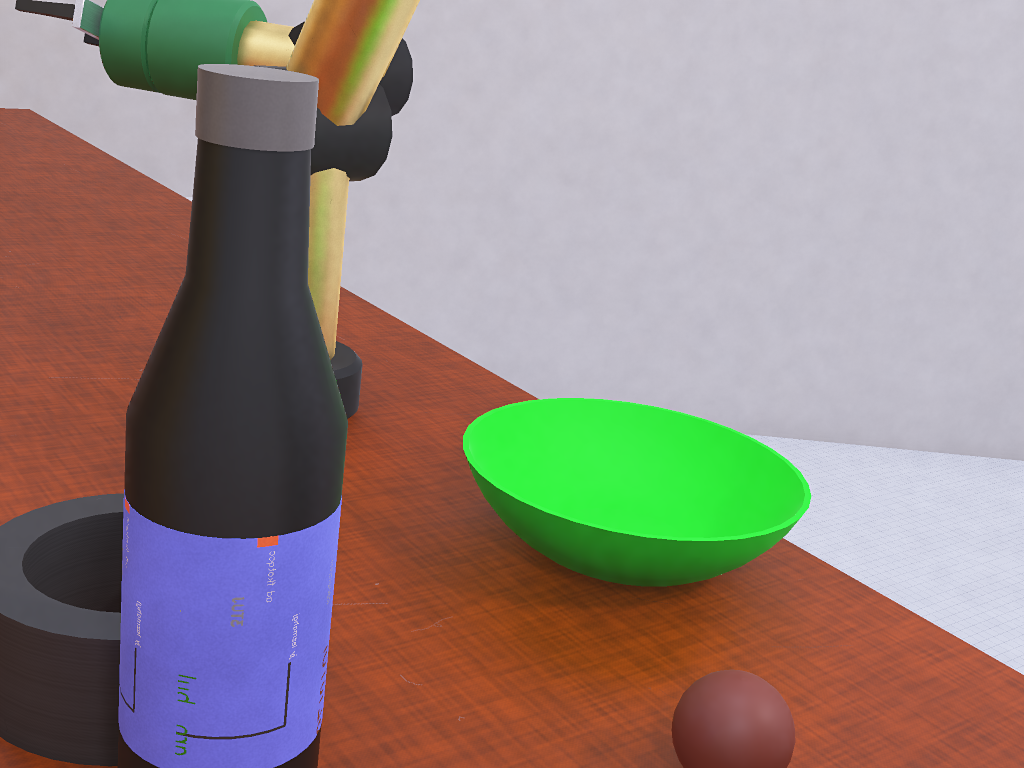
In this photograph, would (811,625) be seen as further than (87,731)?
Yes

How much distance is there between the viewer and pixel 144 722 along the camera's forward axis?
0.337 meters

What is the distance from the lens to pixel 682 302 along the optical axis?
3.196 m

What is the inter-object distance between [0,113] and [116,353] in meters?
0.970

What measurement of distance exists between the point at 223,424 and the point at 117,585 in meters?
0.200

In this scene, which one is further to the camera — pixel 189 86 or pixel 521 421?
pixel 189 86

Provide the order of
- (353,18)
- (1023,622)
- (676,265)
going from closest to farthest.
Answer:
(353,18), (1023,622), (676,265)

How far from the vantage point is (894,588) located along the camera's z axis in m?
2.549

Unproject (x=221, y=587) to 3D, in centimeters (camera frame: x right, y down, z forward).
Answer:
(-7.7, 5.4, 31.8)

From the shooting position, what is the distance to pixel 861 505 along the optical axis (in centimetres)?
295.8

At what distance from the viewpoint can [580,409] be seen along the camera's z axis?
25.87 inches

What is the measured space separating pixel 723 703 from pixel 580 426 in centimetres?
26.4

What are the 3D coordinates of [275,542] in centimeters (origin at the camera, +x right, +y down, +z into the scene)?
(-6.3, 4.2, 31.9)

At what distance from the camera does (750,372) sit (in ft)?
10.748

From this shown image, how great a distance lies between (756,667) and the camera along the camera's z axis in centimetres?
50.8

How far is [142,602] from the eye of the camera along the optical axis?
327 millimetres

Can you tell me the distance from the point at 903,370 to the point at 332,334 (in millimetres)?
2860

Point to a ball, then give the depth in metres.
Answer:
[733, 723], 0.404 metres
